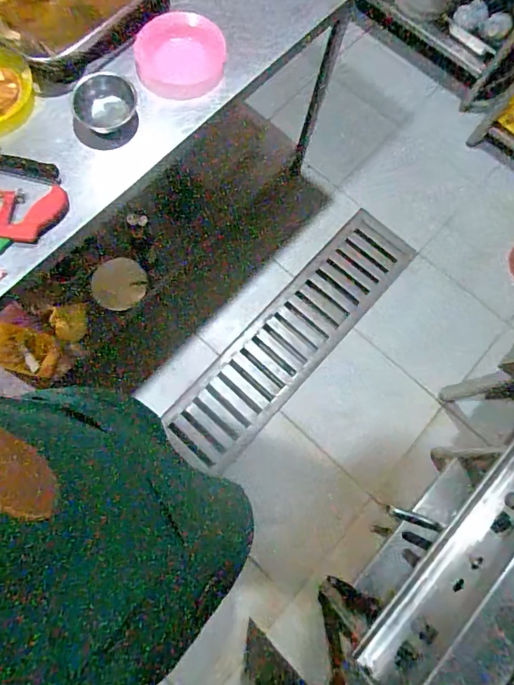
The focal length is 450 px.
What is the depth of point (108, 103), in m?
0.831
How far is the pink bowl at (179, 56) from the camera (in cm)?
89.8
